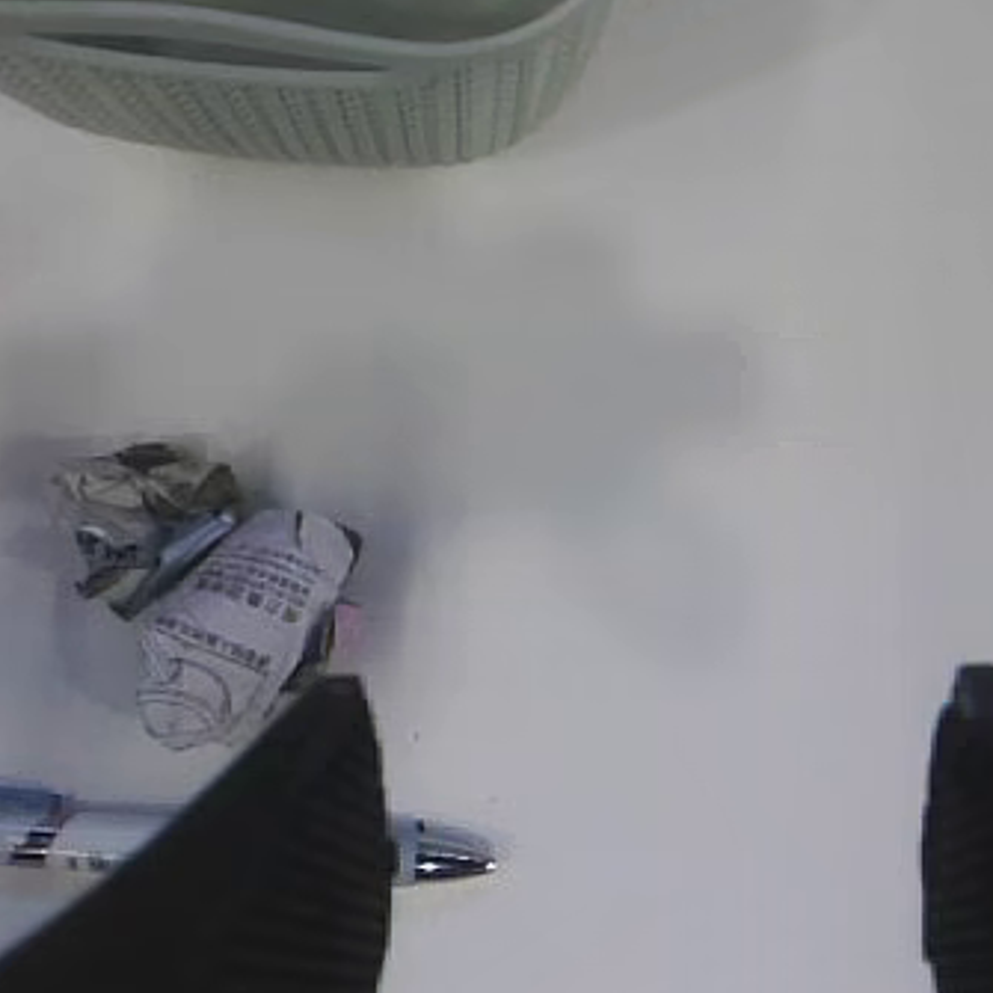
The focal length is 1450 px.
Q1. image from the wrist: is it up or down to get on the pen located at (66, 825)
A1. down

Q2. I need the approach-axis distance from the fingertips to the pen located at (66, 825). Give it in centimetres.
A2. 13.9

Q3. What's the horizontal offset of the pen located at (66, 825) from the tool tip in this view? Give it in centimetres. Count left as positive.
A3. +11.6

